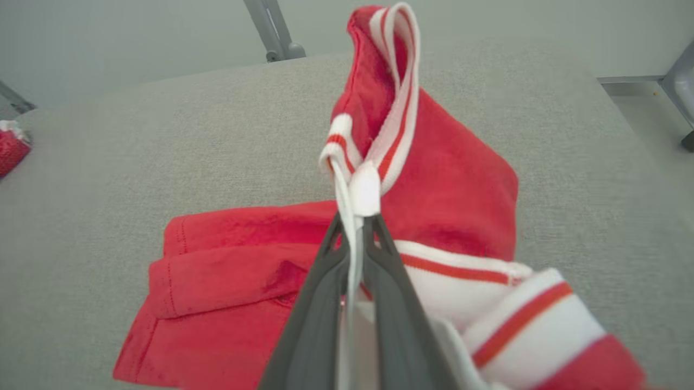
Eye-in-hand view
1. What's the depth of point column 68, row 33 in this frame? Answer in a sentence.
From where the picture was taken, point column 68, row 33 is about 0.675 metres away.
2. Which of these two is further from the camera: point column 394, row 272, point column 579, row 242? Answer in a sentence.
Out of point column 394, row 272 and point column 579, row 242, the one further from the camera is point column 579, row 242.
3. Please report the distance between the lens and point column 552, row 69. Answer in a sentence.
The depth of point column 552, row 69 is 0.304 metres.
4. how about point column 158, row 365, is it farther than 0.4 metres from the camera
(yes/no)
no
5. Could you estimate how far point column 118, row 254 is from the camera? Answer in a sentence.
Seen from the camera, point column 118, row 254 lies at a depth of 0.249 metres.
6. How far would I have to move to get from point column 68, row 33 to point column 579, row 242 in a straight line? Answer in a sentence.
Between point column 68, row 33 and point column 579, row 242, the distance is 1.156 metres.
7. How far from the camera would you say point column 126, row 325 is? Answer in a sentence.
Point column 126, row 325 appears at a camera distance of 0.216 metres.
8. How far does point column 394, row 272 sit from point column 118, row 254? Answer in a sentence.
As the crow flies, point column 118, row 254 to point column 394, row 272 is 0.295 metres.
